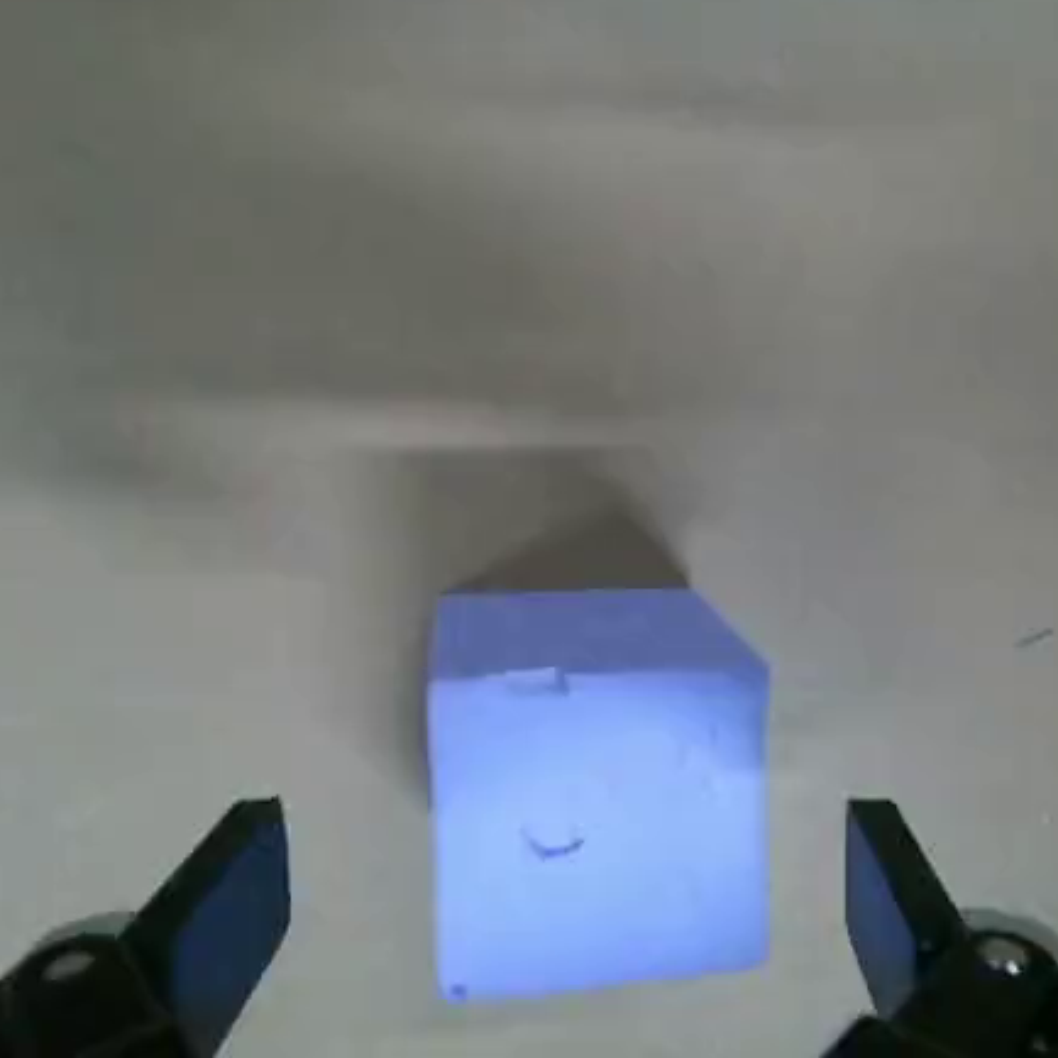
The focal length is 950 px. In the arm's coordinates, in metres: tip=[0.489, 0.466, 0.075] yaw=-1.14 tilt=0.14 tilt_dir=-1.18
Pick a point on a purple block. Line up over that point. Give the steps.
Purple block: pixel (592, 790)
Where the gripper would land: (572, 796)
Gap right in the picture ≈ 0.003 m
Gap up in the picture ≈ 0.001 m
Picture right, in the arm's axes = (cos(yaw), sin(yaw)) = (cos(-1.14), sin(-1.14)) = (0.418, -0.909)
Picture up, in the arm's axes = (-sin(yaw), cos(yaw)) = (0.909, 0.418)
Move = gap right · picture right + gap up · picture up = 0.003 · (0.418, -0.909) + 0.001 · (0.909, 0.418) = (0.002, -0.002) m
Goal = tip + move = (0.489, 0.466) + (0.002, -0.002) = (0.491, 0.464) m
Distance to move = √(0.002² + (-0.002)²) = 0.003 m
Already lined up (within 0.02 m)? 0.003 < 0.02, so yes
